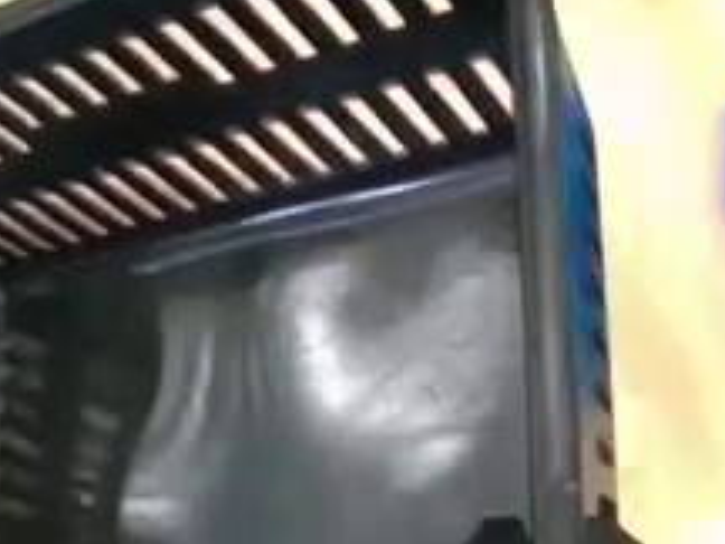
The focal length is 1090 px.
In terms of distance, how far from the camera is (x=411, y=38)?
0.16 m

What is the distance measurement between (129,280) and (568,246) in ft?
0.40

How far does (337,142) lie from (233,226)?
0.106 ft

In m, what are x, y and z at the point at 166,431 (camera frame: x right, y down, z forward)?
(-0.035, 0.029, 0.197)

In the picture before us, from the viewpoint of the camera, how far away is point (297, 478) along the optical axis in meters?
0.18

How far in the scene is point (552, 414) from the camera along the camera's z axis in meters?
0.10

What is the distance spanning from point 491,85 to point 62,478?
0.355 feet

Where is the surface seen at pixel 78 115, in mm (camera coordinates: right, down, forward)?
(-45, -24, 181)

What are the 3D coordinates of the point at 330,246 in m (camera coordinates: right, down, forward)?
(-0.005, -0.004, 0.192)

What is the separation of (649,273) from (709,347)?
4.7 centimetres

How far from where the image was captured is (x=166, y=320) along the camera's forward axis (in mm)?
205

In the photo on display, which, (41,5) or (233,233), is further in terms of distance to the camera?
(233,233)

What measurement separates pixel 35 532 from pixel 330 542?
0.210 ft

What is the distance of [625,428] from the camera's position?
488mm

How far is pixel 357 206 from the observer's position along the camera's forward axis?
0.630 feet

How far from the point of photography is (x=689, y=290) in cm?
52.4

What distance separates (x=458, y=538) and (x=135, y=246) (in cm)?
8.9

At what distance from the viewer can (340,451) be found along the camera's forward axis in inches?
7.03

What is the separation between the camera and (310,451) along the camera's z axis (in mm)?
181
